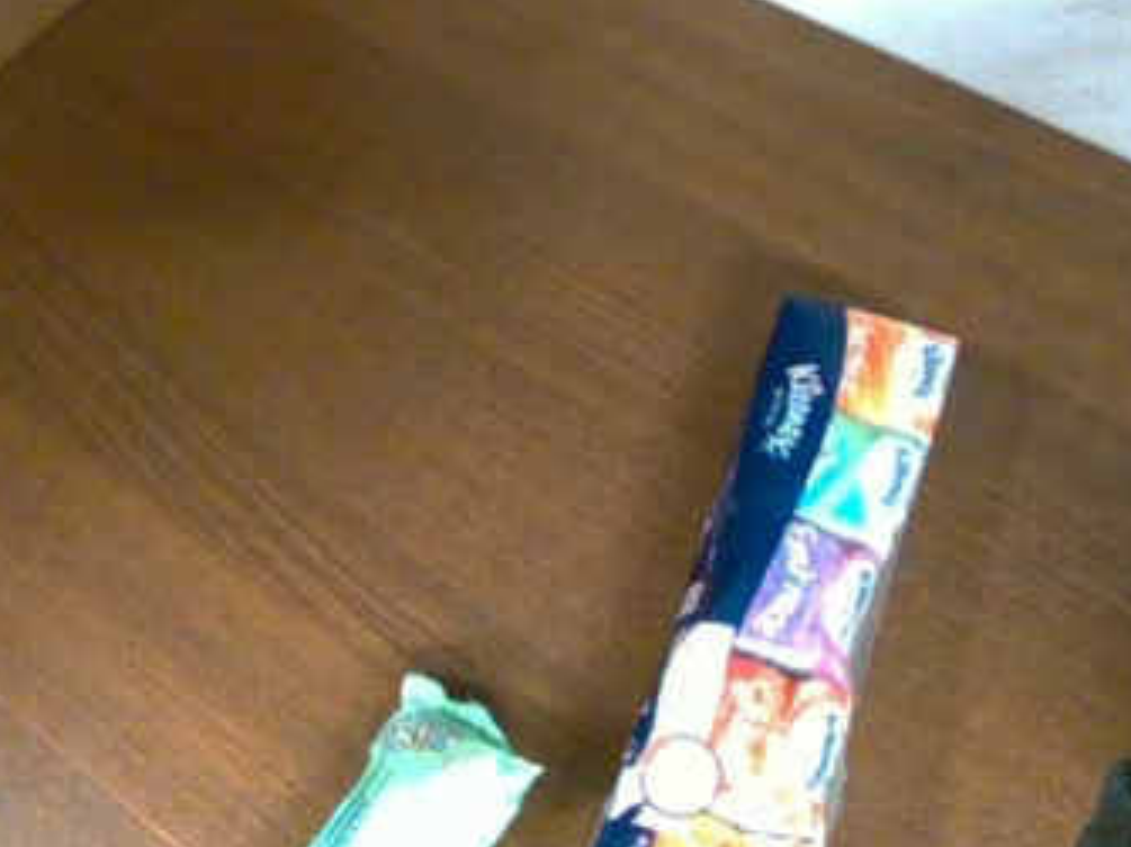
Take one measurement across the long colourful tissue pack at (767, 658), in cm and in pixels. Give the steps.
Physical size ≈ 6.6 cm
Edges: (672, 634), (859, 681)
Apparent size = √((859 - 672)² + (681 - 634)²) = 193 px
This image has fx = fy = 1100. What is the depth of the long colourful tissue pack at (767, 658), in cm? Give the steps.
Depth = focal length × physical size / apparent size = 1100 × 6.6 / 193 = 37.6 cm
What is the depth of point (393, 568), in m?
0.47
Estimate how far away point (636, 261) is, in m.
0.54
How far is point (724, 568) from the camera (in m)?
0.40
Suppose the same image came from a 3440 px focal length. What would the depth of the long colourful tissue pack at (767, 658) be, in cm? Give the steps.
Depth = focal length × physical size / apparent size = 3440 × 6.6 / 193 = 117.6 cm
